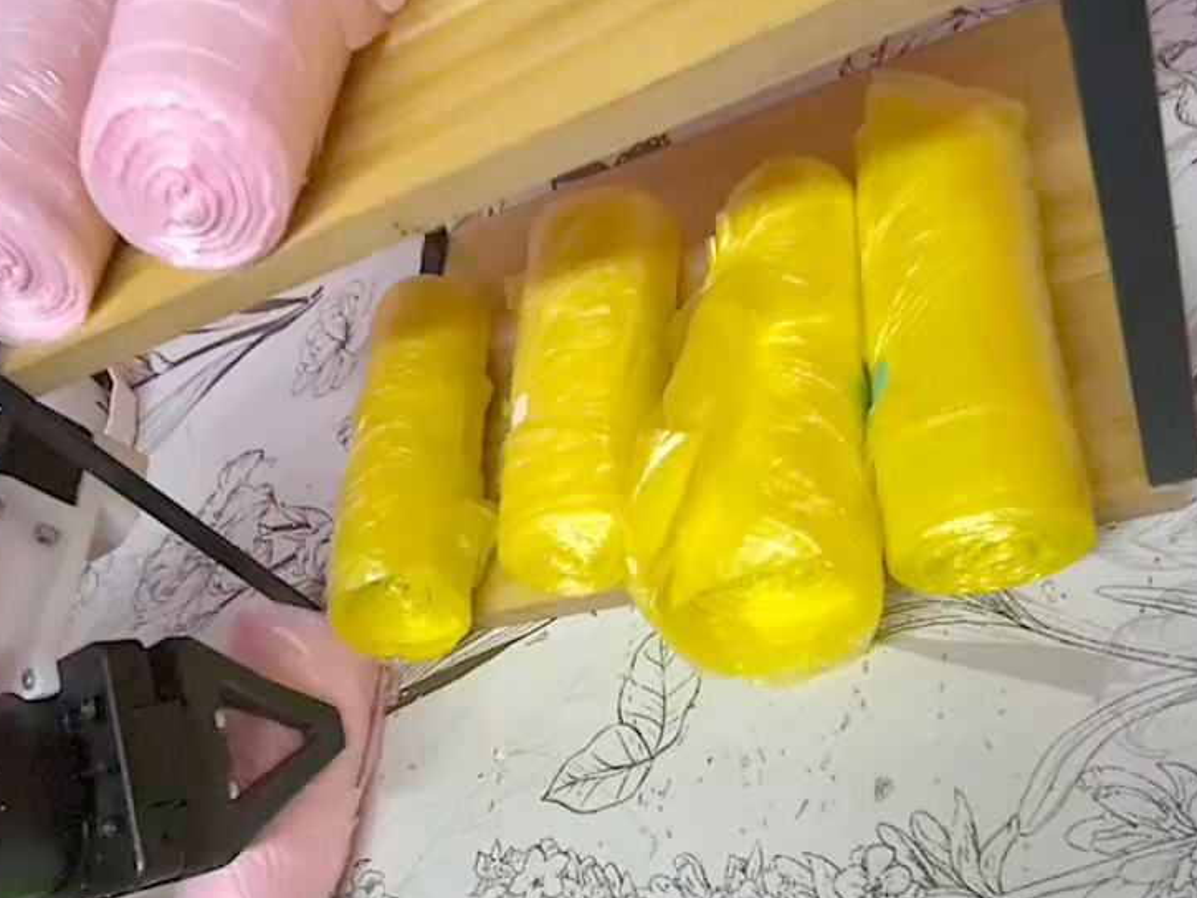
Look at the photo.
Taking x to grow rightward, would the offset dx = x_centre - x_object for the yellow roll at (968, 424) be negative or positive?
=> Negative
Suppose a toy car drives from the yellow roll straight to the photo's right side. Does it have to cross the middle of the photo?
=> No
